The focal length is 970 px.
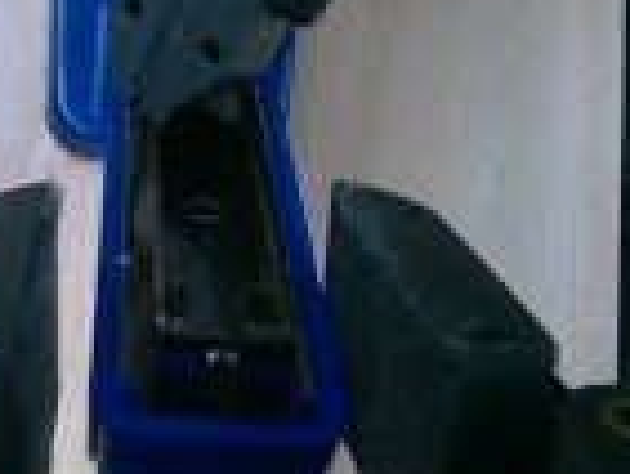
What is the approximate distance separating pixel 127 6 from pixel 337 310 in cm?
5.1

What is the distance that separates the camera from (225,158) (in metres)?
0.105

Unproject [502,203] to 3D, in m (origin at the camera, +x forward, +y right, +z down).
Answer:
(0.215, 0.037, -0.007)

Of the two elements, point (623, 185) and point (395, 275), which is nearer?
point (395, 275)

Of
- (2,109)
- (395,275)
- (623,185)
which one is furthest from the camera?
(623,185)

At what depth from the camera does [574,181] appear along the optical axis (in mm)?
219

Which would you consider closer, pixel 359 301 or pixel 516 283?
pixel 359 301

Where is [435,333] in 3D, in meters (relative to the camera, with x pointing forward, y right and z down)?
(0.077, 0.009, 0.007)

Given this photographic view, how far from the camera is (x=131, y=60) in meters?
0.110

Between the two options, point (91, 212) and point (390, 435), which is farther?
point (91, 212)

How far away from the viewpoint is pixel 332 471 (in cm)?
19.7

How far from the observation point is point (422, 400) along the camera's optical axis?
0.080 m

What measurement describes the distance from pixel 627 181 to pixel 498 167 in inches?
3.17

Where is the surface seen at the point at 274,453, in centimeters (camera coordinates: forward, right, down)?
(8.5, -0.4, 1.8)

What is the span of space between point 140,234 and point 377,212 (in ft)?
0.073

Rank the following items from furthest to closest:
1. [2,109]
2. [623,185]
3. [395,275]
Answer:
1. [623,185]
2. [2,109]
3. [395,275]

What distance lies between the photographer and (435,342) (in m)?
0.077

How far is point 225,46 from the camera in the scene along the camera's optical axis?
11.7 cm

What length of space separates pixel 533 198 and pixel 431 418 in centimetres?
14.4

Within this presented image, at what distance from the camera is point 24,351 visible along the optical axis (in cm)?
7.5

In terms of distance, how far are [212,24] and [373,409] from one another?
0.171ft

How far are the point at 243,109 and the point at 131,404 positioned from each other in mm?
44

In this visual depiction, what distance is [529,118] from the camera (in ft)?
0.718
